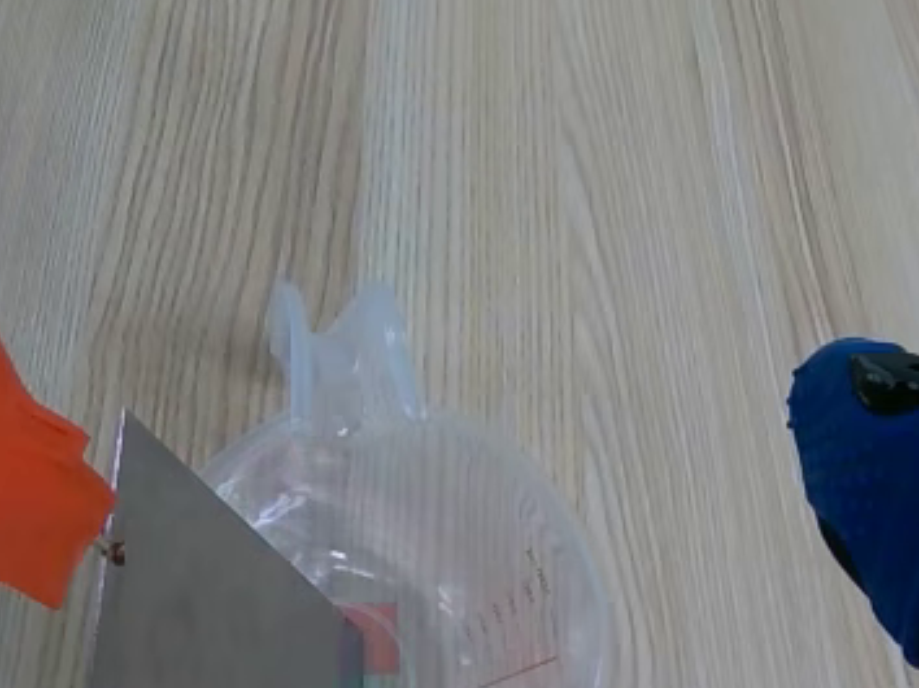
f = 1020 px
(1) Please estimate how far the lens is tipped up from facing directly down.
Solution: About 31 deg.
